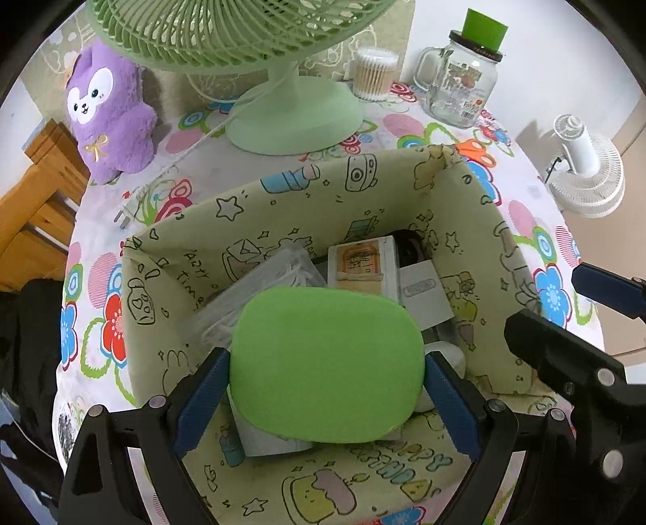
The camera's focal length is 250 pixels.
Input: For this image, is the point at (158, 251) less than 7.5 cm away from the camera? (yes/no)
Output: no
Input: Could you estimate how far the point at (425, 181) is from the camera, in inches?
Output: 5.1 in
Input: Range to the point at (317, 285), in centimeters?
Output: 14.5 cm
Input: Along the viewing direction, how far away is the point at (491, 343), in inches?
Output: 4.9 in
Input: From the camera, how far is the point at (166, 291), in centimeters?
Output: 11.9 cm
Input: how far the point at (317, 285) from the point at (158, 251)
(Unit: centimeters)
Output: 9.3 cm
